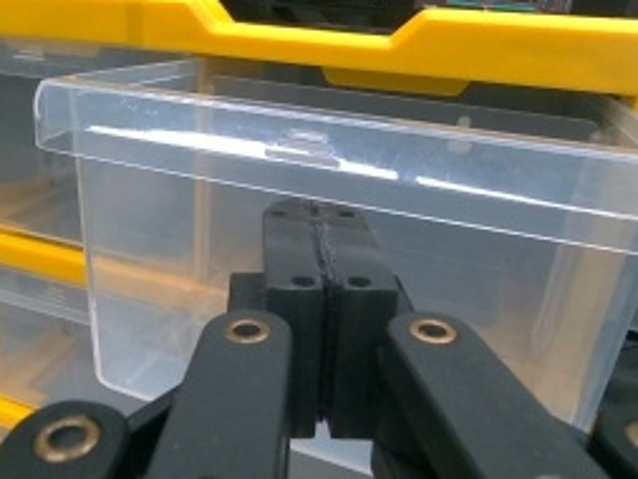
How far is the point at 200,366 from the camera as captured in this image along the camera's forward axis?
0.066 metres

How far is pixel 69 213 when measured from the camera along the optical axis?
212mm

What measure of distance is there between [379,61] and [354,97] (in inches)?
0.74

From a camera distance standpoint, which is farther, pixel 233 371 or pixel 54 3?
pixel 54 3

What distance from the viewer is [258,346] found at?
7.1 centimetres

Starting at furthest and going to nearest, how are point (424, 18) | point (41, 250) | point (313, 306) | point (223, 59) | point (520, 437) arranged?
point (41, 250)
point (223, 59)
point (424, 18)
point (313, 306)
point (520, 437)

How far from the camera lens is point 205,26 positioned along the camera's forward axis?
0.520ft

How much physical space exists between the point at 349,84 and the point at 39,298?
0.157 meters

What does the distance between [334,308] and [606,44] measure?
99mm

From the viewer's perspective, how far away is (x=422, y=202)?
90 millimetres

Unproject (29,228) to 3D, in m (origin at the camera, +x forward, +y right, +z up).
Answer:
(0.220, -0.123, 0.005)

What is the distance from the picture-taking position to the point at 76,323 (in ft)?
0.762

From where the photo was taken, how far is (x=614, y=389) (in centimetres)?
172.0

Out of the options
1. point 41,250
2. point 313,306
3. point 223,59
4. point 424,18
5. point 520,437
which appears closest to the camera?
point 520,437

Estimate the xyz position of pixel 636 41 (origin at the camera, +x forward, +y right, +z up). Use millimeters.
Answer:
(133, 73, 46)

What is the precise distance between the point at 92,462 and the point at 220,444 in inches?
0.52

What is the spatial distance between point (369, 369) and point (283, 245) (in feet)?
0.083

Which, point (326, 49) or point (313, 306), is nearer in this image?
point (313, 306)

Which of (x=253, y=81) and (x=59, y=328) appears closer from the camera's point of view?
(x=253, y=81)

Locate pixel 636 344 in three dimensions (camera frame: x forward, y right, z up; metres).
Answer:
(1.888, 1.024, -0.339)

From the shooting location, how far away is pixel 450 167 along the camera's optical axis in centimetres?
8.8

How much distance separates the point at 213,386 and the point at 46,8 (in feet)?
0.536

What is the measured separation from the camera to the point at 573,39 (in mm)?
136
